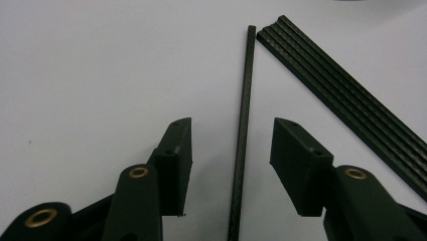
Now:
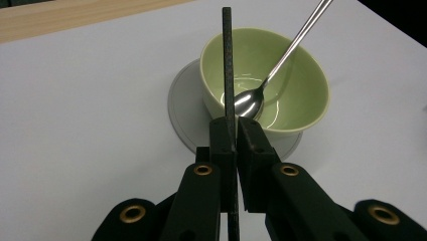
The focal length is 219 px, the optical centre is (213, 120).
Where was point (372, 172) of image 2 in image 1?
out of view
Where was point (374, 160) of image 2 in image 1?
out of view
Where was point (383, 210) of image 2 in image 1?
on the gripper
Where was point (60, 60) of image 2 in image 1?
out of view
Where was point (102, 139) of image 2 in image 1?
out of view
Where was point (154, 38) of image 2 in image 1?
out of view
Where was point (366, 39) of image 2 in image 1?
out of view
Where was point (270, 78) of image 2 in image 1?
out of view
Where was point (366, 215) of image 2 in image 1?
on the gripper
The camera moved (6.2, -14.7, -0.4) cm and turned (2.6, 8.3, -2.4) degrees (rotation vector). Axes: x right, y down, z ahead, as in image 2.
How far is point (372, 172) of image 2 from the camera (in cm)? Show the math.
Same point in image 1: out of view, so can't triangulate
Depth ~ 24.9 cm
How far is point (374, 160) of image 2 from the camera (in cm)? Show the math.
Same point in image 1: out of view, so can't triangulate
Depth ~ 25.8 cm
